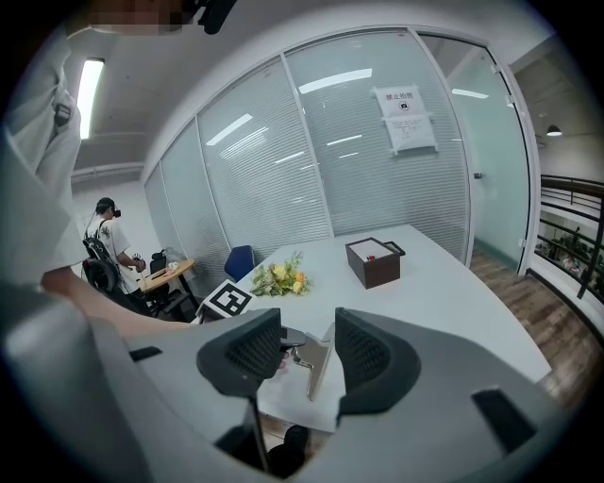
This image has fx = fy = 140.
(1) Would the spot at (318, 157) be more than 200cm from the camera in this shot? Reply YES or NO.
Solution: NO
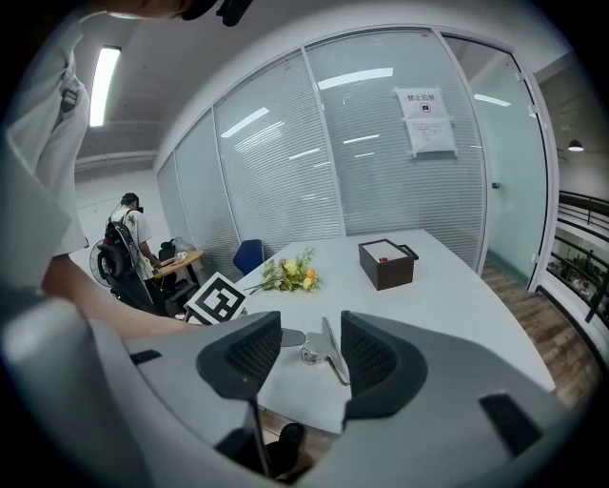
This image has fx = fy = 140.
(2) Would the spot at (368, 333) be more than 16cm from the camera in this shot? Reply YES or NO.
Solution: NO
